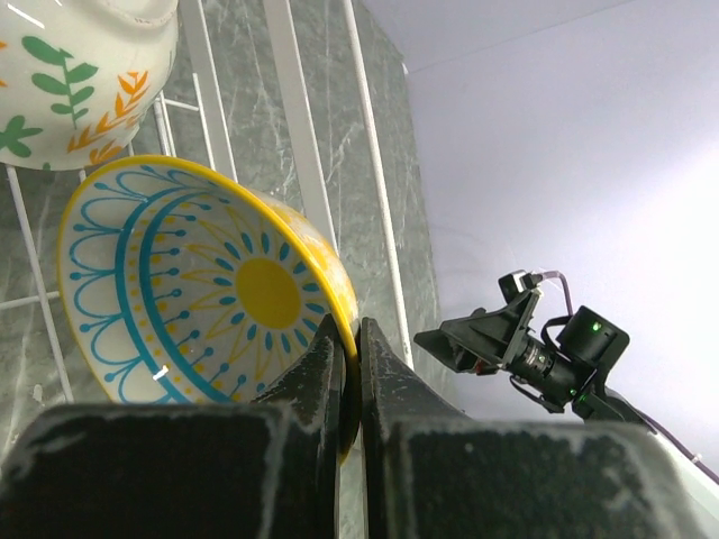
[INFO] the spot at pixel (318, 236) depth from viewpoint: 0.141m
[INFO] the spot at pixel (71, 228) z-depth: 0.153m
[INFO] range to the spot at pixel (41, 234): 0.199m
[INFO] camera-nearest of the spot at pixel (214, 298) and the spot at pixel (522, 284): The spot at pixel (214, 298)
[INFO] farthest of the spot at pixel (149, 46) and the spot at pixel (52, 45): The spot at pixel (149, 46)
